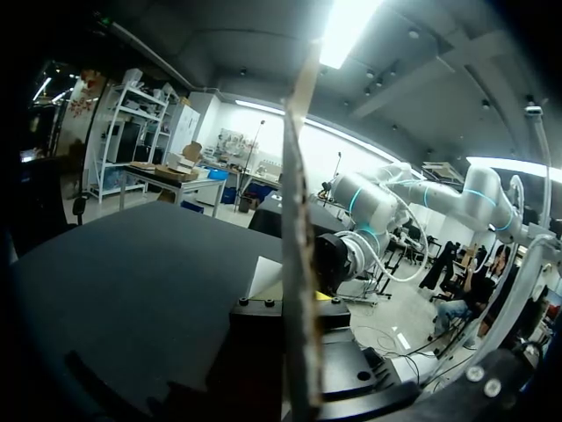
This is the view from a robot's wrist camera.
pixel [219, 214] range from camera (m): 3.08
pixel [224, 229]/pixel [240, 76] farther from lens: pixel [240, 76]
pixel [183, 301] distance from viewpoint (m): 0.27
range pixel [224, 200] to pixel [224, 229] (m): 3.47
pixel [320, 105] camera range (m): 3.89
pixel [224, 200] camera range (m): 3.89
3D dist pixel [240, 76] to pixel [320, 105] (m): 2.17
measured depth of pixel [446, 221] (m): 4.03
